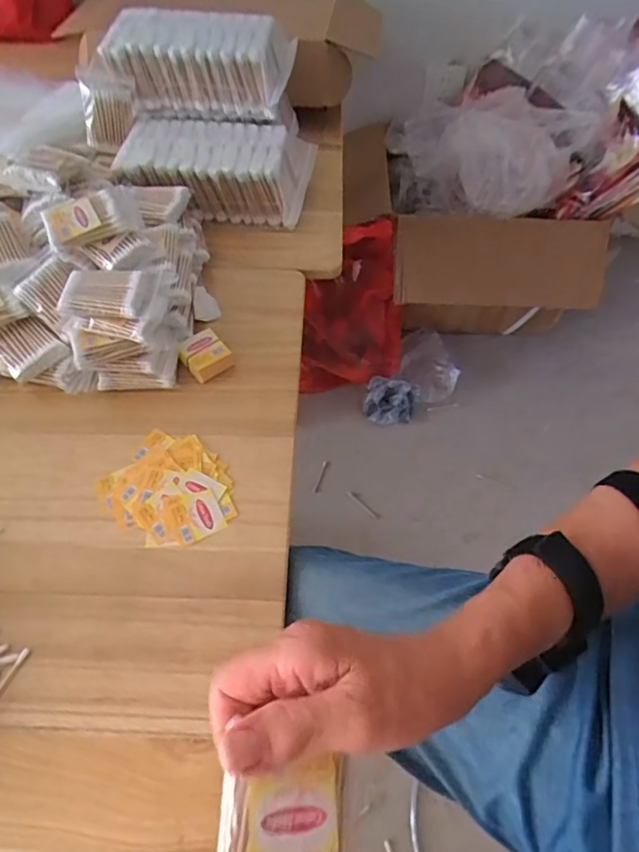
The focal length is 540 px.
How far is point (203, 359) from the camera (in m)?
0.540
